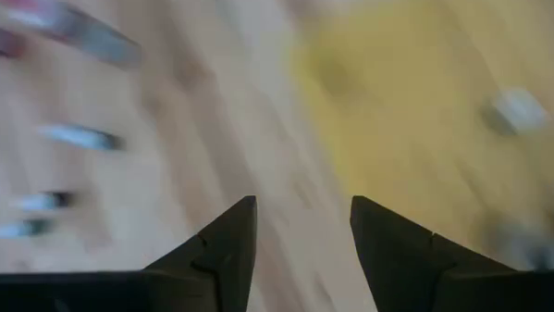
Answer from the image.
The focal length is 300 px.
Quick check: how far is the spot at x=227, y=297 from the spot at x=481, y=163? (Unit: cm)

Around 26.0 centimetres, point to point.

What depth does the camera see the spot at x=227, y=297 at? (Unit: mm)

Estimated at 67 millimetres.

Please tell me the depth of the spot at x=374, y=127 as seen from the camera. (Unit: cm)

The camera is 27.0 centimetres from the spot at x=374, y=127.

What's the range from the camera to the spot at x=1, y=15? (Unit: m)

I'd say 0.369 metres.

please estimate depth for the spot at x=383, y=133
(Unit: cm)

The camera is 26.8 centimetres from the spot at x=383, y=133.

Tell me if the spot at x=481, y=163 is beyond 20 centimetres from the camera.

Yes

